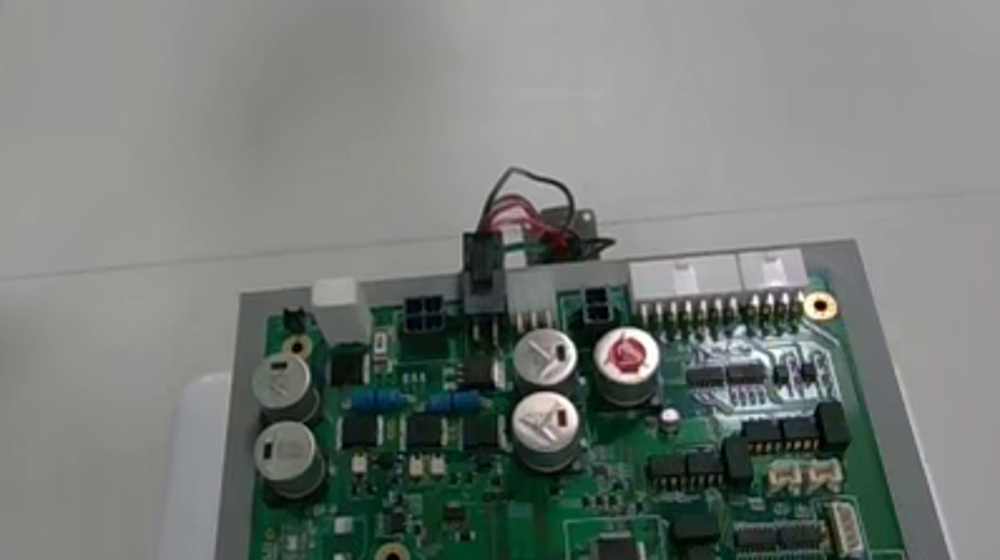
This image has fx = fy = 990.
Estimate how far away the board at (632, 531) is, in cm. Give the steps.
Physical span ≈ 17.0 cm
Opposite edges: (249, 536), (897, 528)
Apparent span = sqrt((897 - 249)^2 + (536 - 528)^2) = 648 px
Distance from the camera = focal length * physical span / apparent span = 990 * 17.0 / 648 = 26.0 cm
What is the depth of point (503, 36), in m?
0.576
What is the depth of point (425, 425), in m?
0.284
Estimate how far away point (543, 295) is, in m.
0.295
